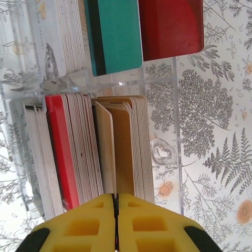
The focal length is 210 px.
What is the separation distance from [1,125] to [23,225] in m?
0.10

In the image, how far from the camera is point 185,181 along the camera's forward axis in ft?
0.89

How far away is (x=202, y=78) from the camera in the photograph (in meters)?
0.26

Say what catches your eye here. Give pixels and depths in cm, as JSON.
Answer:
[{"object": "rack", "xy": [12, 78], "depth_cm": 16.5}, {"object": "beige cards", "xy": [125, 147], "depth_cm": 11.6}]

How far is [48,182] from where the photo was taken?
133mm

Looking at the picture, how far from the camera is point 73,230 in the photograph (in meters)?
0.07

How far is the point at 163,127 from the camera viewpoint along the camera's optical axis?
0.802ft

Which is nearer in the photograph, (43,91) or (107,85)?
(43,91)

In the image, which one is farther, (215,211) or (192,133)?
(215,211)

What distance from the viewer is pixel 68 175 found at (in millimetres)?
124

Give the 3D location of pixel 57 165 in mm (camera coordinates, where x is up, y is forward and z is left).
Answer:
(-26, 132, 46)

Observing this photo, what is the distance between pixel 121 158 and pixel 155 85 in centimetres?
13.3

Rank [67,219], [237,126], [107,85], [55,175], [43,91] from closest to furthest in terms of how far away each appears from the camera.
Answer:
1. [67,219]
2. [55,175]
3. [43,91]
4. [107,85]
5. [237,126]

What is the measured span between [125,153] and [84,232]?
2.07 inches

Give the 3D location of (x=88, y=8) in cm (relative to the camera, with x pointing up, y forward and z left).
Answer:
(6.9, 11.9, 2.2)

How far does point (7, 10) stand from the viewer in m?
0.16

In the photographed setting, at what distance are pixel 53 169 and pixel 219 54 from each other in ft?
0.81

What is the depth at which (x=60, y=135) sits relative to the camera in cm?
11.9
